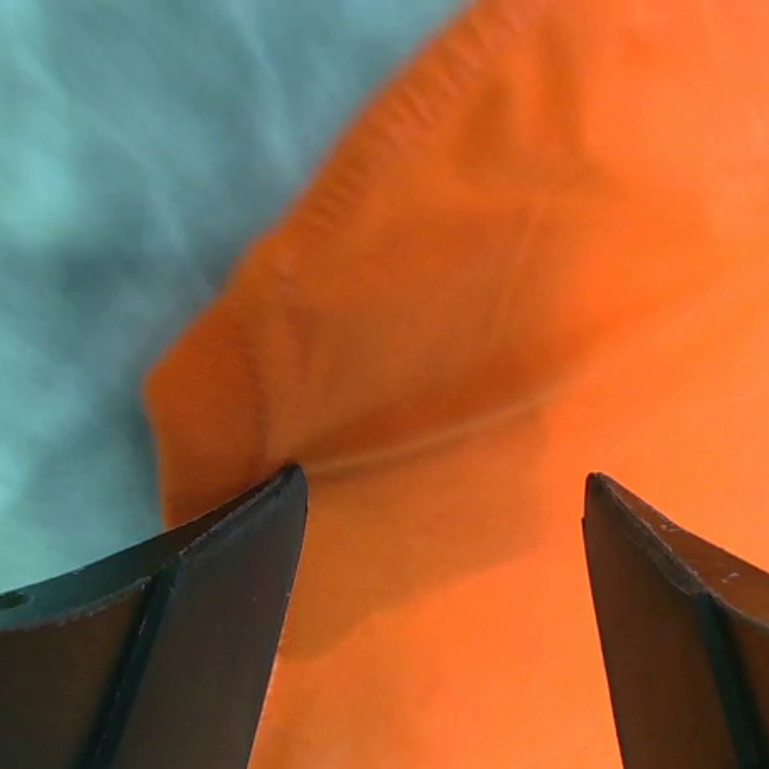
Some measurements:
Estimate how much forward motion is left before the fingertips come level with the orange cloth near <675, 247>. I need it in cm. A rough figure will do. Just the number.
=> 6
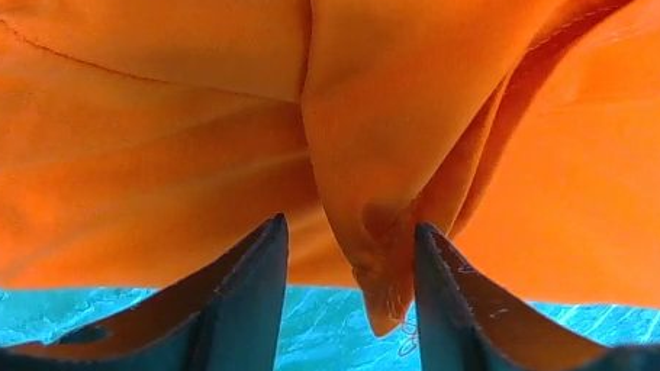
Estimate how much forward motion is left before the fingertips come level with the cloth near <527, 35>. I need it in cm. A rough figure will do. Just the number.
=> 3
